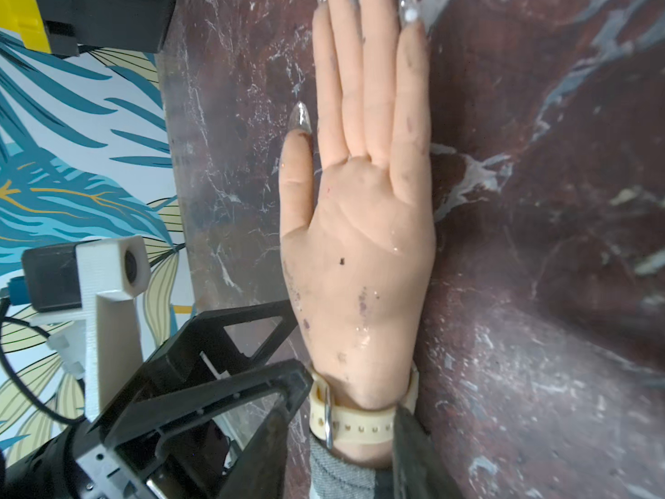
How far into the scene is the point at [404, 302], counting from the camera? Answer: 11.9 centimetres
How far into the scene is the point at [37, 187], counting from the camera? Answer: 50.3 centimetres
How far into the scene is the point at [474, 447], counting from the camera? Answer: 13.7 centimetres
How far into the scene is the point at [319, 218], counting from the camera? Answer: 13.5 centimetres
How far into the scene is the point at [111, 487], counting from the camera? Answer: 13.6 centimetres
